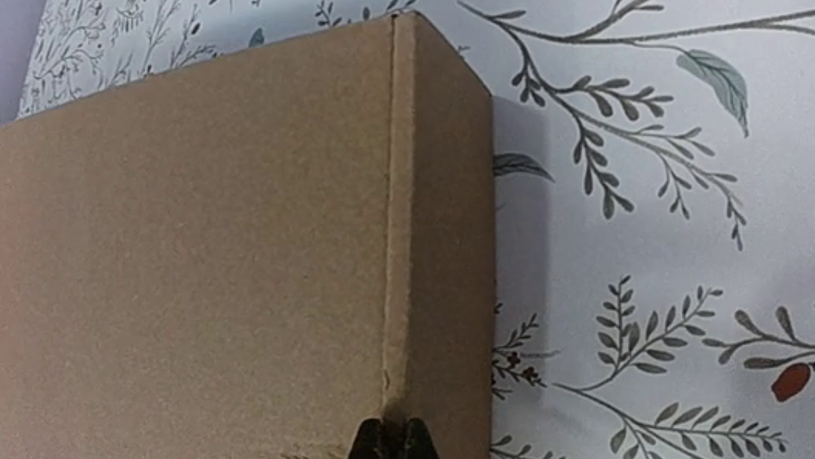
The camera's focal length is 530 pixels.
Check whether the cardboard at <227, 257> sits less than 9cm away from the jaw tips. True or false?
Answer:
True.
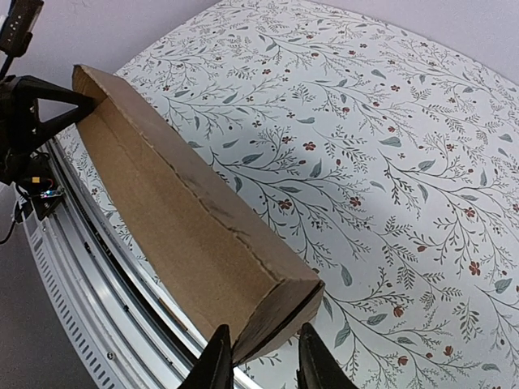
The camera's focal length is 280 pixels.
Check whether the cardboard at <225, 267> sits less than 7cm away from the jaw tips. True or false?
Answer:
True.
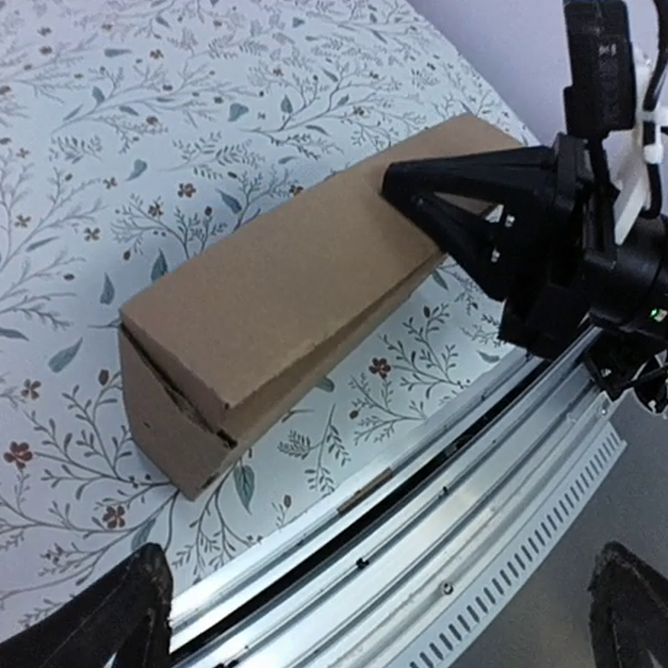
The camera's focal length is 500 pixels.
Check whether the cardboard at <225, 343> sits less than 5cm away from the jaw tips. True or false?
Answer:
False.
